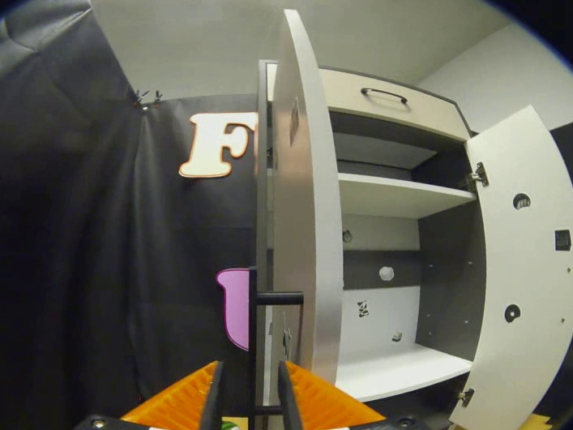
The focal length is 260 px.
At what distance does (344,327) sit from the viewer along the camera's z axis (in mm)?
653

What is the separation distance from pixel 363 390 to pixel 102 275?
2.346ft

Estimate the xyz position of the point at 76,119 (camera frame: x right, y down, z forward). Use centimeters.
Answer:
(-45.9, -27.4, 41.1)

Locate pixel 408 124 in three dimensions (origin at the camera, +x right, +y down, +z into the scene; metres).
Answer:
(0.273, -0.233, 0.498)

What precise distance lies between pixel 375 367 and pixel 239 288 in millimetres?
449

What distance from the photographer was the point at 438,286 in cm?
62.6

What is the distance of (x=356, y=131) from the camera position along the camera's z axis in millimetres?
554

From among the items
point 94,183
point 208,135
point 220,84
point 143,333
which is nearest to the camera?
point 94,183

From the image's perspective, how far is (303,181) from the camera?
6.62 inches

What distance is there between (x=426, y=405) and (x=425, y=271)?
1.556 feet

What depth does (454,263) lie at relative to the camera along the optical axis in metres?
0.572

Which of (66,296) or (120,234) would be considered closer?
(66,296)

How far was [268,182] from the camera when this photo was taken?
393 millimetres

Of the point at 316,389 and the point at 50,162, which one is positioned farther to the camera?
the point at 50,162

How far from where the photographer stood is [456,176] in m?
0.568

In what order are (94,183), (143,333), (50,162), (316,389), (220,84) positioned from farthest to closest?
(220,84), (143,333), (94,183), (50,162), (316,389)

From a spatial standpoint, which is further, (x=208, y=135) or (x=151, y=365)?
(x=208, y=135)

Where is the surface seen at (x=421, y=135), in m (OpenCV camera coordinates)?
(0.324, -0.223, 0.533)

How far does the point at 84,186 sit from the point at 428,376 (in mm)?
948

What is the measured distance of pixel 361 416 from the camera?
0.229 feet

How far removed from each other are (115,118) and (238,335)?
83.9 centimetres

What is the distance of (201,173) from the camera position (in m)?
0.796

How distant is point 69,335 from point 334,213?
23.84 inches
